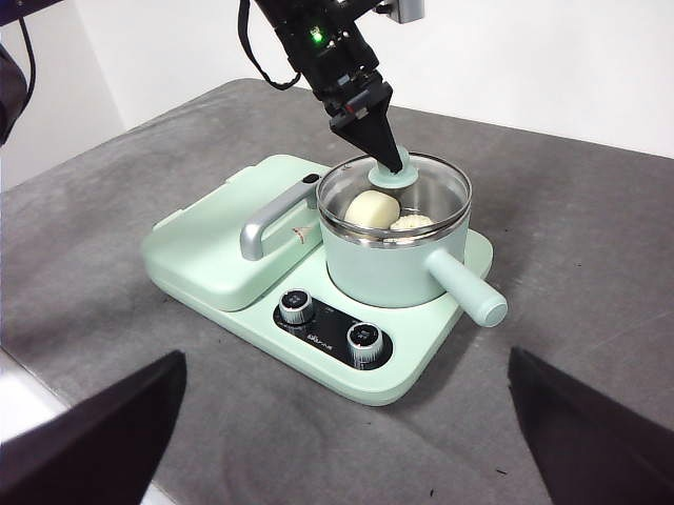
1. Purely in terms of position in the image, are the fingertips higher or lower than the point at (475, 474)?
higher
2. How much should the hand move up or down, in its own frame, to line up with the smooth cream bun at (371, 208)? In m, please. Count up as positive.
-0.066
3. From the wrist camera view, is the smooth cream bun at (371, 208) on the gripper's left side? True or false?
false
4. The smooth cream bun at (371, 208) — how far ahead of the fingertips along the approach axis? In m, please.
0.373
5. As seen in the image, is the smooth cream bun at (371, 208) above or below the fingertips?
above
